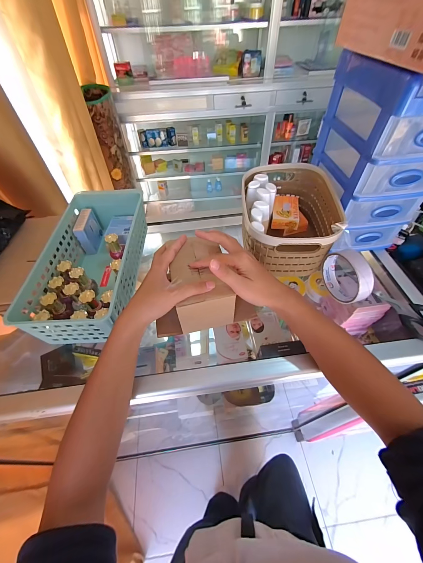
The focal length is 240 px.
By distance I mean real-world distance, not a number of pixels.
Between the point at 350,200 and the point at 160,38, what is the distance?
68.12 inches

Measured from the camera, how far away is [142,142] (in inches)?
59.77

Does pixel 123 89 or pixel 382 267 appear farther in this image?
pixel 123 89

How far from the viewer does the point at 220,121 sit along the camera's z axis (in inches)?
60.01

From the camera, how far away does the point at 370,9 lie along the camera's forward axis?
27.7cm

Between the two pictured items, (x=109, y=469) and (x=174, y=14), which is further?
(x=174, y=14)

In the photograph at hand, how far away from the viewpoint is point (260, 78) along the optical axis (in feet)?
4.638

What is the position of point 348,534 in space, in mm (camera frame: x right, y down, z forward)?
(531, 984, 922)

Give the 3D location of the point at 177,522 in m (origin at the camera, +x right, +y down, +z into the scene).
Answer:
(-0.144, 1.005, 0.990)

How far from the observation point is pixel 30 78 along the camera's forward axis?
743mm

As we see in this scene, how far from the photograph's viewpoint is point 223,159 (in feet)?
5.590

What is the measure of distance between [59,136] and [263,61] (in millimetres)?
1271

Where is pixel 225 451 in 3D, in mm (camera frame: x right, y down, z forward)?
(67, 795, 1108)

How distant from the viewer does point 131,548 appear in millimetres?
936

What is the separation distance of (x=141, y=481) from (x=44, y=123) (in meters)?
1.499

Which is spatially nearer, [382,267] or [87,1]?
[382,267]

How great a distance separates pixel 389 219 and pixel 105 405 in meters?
0.526

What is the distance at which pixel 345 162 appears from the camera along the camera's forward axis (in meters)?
0.453

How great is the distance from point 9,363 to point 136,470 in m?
0.858

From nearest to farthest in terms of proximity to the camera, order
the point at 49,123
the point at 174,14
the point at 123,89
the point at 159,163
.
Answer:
the point at 49,123 → the point at 174,14 → the point at 123,89 → the point at 159,163

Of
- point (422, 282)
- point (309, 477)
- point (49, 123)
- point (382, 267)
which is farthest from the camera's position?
point (309, 477)

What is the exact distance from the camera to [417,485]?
0.229 metres

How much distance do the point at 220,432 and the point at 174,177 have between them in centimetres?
162.7
